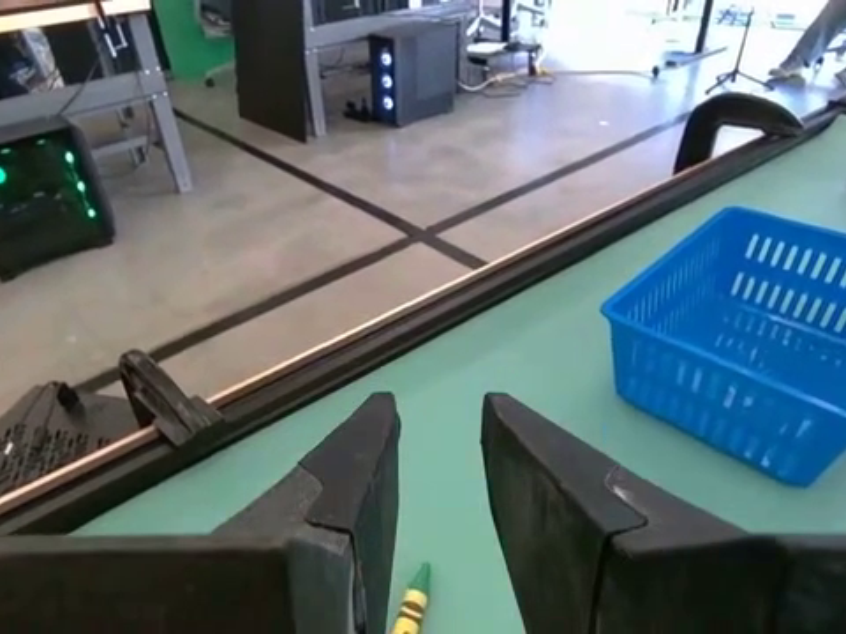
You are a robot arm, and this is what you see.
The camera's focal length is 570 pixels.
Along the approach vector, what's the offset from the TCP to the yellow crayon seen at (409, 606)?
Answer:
Approx. 2.8 inches.
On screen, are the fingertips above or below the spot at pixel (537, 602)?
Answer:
Above.
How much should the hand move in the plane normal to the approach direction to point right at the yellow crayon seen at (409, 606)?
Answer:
0.1 inches to the left, 4.8 inches down.
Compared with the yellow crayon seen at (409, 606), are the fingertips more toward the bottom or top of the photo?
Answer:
Top.
